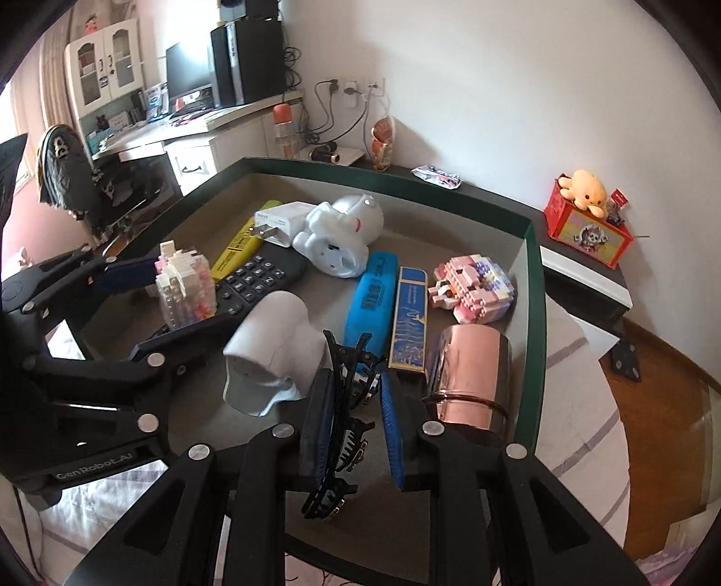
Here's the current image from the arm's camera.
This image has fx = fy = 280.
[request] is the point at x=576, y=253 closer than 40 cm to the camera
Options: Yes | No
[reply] No
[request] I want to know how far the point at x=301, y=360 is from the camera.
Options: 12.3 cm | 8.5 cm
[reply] 12.3 cm
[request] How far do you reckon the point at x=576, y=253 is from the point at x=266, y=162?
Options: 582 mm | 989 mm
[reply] 989 mm
